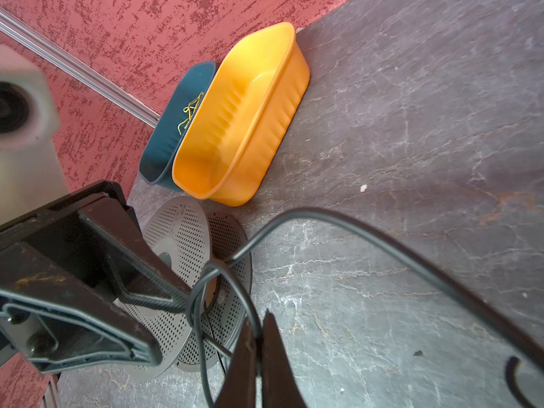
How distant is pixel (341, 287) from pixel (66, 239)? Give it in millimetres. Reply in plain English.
Somewhere around 205 mm.
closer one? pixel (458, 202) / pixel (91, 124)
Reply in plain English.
Looks like pixel (458, 202).
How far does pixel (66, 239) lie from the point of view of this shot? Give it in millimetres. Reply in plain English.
Pixel (66, 239) sits about 119 mm away.
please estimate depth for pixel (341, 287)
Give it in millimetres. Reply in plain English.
Looks like 212 mm.
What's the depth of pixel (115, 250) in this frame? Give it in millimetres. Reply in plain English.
Roughly 125 mm from the viewpoint.
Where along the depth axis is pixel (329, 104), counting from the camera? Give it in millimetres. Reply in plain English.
About 291 mm.
